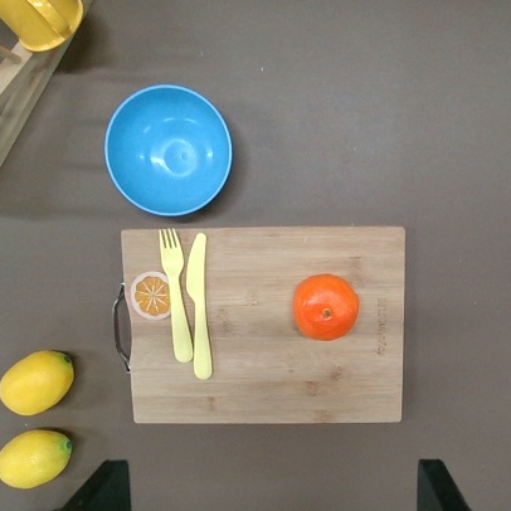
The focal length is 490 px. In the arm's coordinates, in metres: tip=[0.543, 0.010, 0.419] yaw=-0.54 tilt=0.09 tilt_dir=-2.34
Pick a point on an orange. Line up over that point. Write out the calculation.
Orange: at (325, 300)
Going straight down, the gripper lands at: (303, 282)
Gap right in the image ~ 0.023 m
Gap up in the image ~ -0.014 m
Image right, in the arm's axes = (cos(yaw), sin(yaw)) = (cos(-0.54), sin(-0.54)) = (0.858, -0.514)
Image up, in the arm's axes = (-sin(yaw), cos(yaw)) = (0.514, 0.858)
Move = gap right * image right + gap up * image up = 0.023 * (0.858, -0.514) + (-0.014) * (0.514, 0.858) = (0.013, -0.024) m
Target = tip + move = (0.543, 0.010) + (0.013, -0.024) = (0.556, -0.014) m
Distance to move = sqrt(0.013**2 + (-0.024)**2) = 0.027 m
Lined up already (within 0.02 m)? 0.027 >= 0.02, so no
